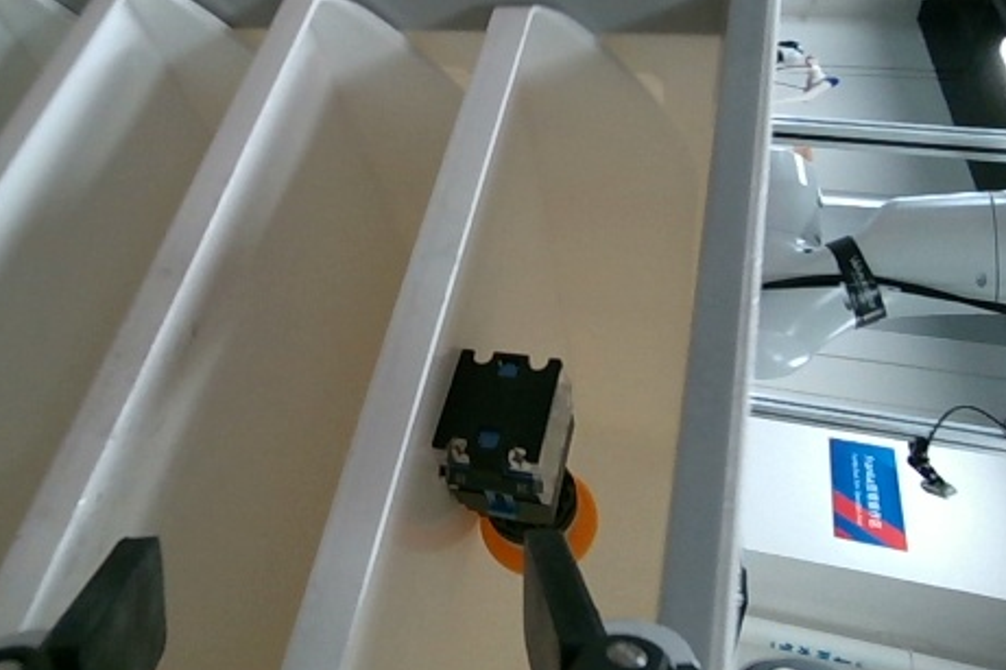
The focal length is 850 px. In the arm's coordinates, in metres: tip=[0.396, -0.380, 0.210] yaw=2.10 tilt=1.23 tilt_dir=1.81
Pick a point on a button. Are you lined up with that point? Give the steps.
Button: pixel (507, 437)
Spot straight below the gripper: (78, 502)
Offset right in the picture ≈ 0.066 m
Offset up in the picture ≈ -0.007 m (measured parallel to the ground, though from here the point appears above the landing spot)
Picture right, in the arm's axes = (cos(yaw), sin(yaw)) = (cos(2.10), sin(2.10)) = (-0.505, 0.863)
Picture up, in the arm's axes = (-sin(yaw), cos(yaw)) = (-0.863, -0.505)
Move = offset right * picture right + offset up * picture up = 0.066 * (-0.505, 0.863) + (-0.007) * (-0.863, -0.505) = (-0.027, 0.060) m
Target = tip + move = (0.396, -0.380) + (-0.027, 0.060) = (0.369, -0.320) m
Length of the move = sqrt((-0.027)^2 + 0.060^2) = 0.066 m
Lined up (within 0.02 m)? 0.066 >= 0.02, so no
